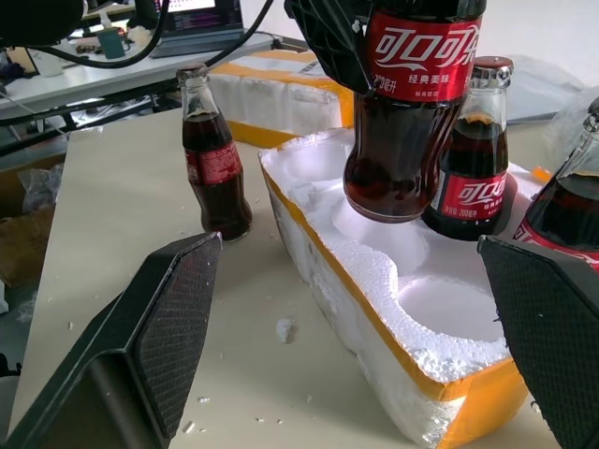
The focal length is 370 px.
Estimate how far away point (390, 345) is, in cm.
18.2
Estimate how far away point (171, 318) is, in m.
0.07
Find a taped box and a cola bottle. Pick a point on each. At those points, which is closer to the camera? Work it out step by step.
Taped box: at (391, 287), depth ≈ 20.3 cm
Cola bottle: at (215, 170), depth ≈ 34.6 cm
Comparison: 20.3 < 34.6
Closer: taped box
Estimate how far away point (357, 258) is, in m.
0.22
